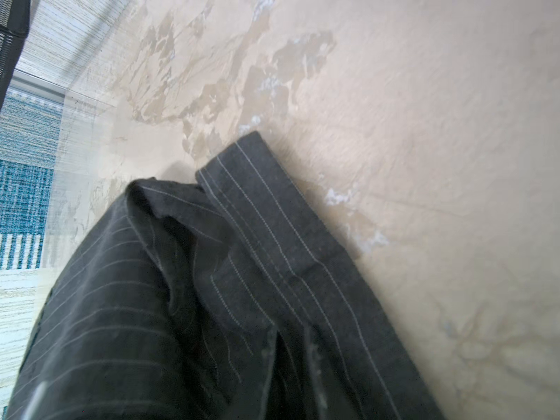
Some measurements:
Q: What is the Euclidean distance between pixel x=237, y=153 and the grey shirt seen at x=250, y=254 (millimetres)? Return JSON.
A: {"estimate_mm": 44}
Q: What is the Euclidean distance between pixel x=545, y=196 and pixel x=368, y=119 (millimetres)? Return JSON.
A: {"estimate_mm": 57}
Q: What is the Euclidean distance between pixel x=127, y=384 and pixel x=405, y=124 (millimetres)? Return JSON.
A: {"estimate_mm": 131}
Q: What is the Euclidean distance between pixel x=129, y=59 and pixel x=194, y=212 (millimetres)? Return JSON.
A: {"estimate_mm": 272}
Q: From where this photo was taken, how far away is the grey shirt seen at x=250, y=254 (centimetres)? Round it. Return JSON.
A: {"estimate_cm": 11}
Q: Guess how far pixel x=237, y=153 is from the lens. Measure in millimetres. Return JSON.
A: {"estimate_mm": 112}
